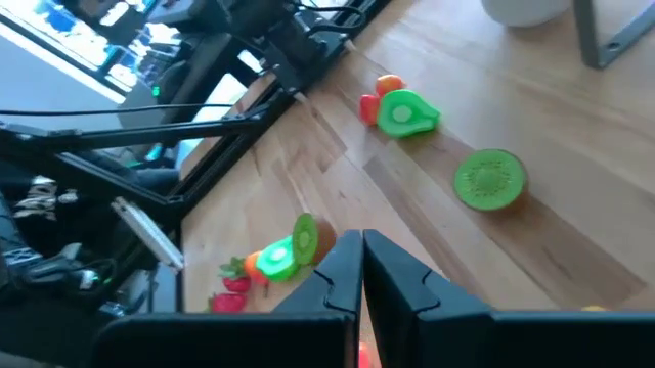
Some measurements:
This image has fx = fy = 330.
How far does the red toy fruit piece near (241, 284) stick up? 2.6 centimeters
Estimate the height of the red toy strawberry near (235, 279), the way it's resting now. 3.3 centimeters
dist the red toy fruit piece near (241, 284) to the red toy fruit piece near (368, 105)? 25.0 centimeters
